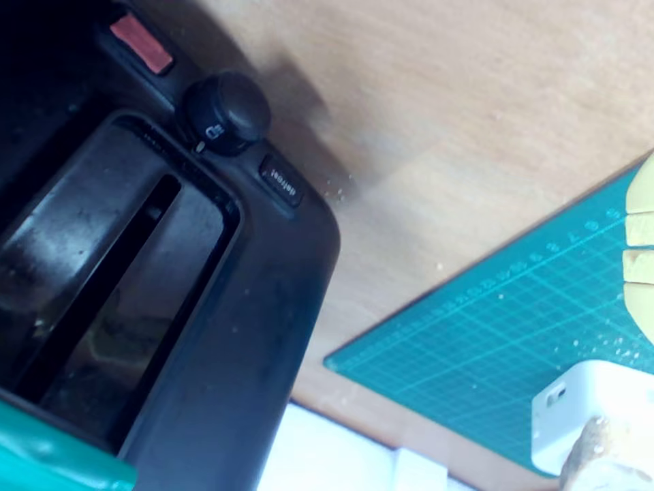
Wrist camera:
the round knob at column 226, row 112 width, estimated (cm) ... 4
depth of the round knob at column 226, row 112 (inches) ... 9
